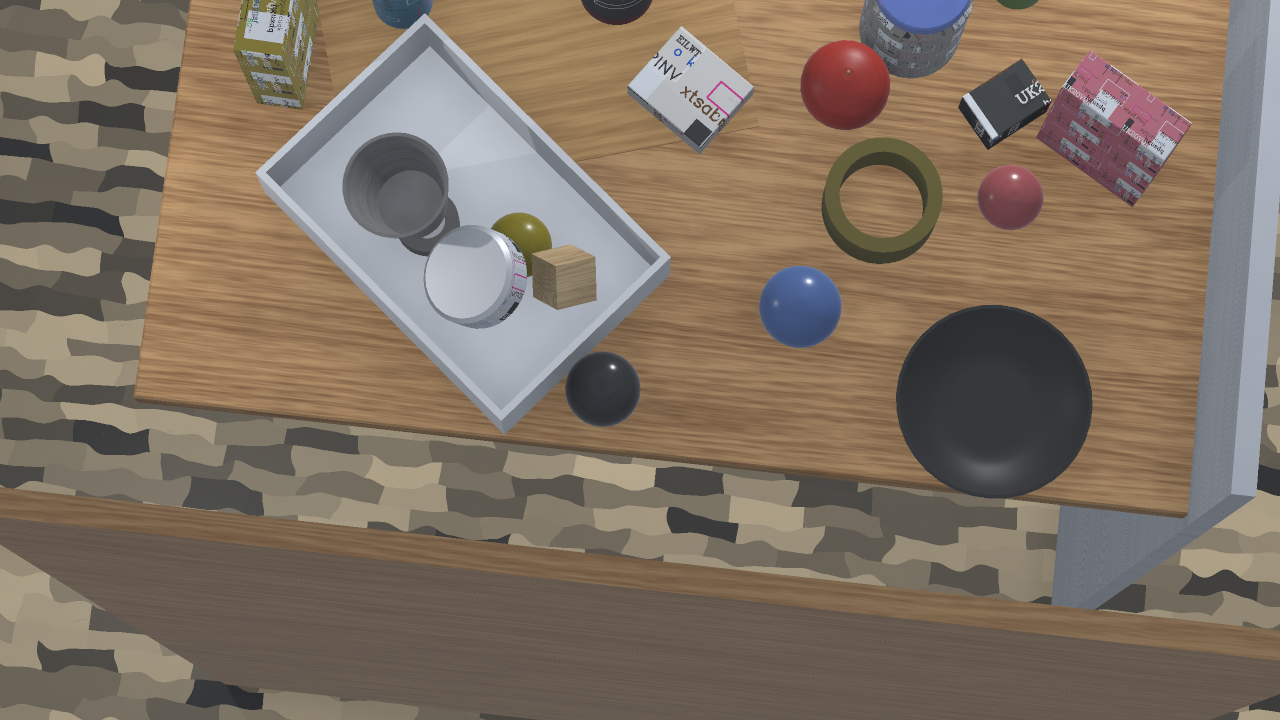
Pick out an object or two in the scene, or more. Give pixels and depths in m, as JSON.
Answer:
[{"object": "box", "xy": [690, 90], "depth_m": 2.785}]

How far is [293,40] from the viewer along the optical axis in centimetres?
269.3

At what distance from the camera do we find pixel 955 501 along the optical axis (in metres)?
3.676

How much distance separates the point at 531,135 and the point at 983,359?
1.429ft

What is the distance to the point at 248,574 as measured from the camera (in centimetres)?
234.6

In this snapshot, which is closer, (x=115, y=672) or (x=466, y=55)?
(x=466, y=55)

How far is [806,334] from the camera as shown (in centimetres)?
272.0

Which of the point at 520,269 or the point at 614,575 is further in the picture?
the point at 520,269

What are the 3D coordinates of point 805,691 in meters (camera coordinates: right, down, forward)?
(0.146, 0.292, 2.823)

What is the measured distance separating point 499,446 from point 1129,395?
1.089 meters

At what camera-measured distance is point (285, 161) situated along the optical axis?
2744 mm

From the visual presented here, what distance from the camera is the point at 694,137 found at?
2778 mm

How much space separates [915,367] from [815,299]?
0.111 meters

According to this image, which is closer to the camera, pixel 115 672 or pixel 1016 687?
pixel 1016 687

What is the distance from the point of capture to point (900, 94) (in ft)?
9.237

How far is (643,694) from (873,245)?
56.9 cm

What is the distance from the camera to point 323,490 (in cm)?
367.6

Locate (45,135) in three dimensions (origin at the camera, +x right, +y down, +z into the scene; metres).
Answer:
(-0.696, -0.263, 3.749)
